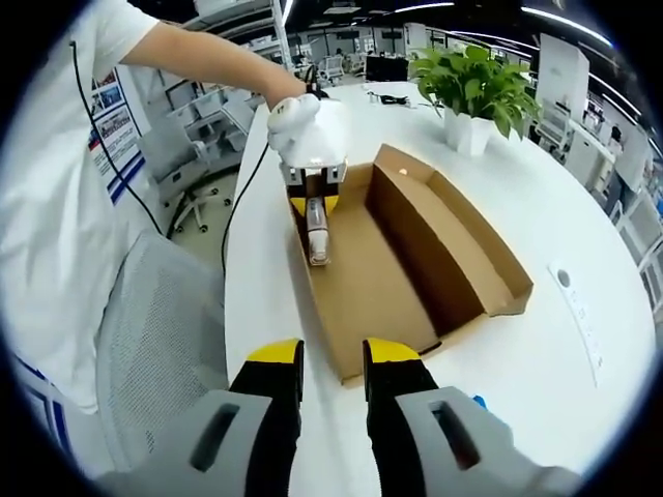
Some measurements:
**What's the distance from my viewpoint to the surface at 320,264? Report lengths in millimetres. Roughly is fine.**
333 millimetres

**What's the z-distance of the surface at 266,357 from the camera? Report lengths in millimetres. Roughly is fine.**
83 millimetres

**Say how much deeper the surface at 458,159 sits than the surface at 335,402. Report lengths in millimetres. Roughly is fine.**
280 millimetres

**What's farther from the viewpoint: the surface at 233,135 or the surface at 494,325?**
The surface at 233,135

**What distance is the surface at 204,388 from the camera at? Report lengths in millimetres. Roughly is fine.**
212 millimetres

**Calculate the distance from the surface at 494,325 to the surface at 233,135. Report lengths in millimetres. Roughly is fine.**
2500 millimetres

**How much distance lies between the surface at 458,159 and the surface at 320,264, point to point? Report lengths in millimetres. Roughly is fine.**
473 millimetres

